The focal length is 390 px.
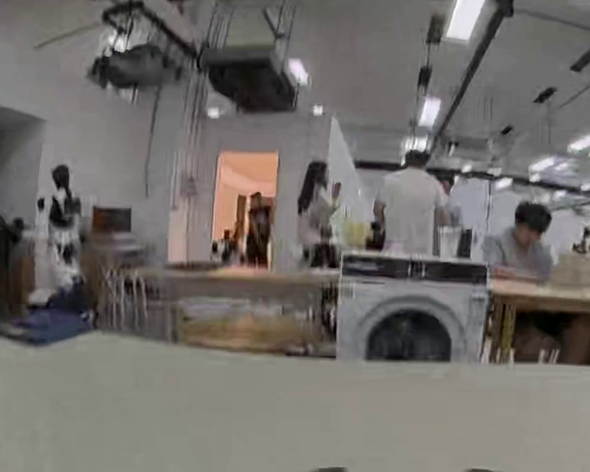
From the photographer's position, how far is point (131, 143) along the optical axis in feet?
20.369

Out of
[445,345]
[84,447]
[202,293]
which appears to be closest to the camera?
[84,447]

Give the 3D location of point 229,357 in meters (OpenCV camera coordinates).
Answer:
(-0.186, 0.314, 1.011)

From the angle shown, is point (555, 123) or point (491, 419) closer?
point (491, 419)

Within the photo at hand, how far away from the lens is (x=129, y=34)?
5058 millimetres

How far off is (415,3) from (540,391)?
6982 mm

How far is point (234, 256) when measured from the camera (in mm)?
3862

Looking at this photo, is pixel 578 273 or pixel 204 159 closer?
pixel 578 273

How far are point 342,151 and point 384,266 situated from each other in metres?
6.647

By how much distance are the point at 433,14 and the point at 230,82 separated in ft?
12.207

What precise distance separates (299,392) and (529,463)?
1.547ft

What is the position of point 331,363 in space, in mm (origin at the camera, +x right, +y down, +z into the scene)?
(87, 332, 974)

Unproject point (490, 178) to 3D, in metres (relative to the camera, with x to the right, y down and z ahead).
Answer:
(4.024, -1.346, 7.468)

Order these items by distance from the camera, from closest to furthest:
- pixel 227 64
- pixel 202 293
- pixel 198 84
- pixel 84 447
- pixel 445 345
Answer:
1. pixel 84 447
2. pixel 445 345
3. pixel 202 293
4. pixel 227 64
5. pixel 198 84

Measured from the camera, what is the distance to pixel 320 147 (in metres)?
6.656

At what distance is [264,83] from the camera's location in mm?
5651

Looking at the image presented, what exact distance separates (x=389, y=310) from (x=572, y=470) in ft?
3.474

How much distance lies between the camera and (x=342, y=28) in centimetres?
697.9

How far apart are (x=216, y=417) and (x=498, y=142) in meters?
8.481

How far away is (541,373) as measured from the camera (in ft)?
2.737

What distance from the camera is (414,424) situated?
22.98 inches

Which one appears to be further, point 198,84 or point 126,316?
point 198,84

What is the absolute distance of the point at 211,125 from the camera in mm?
6934
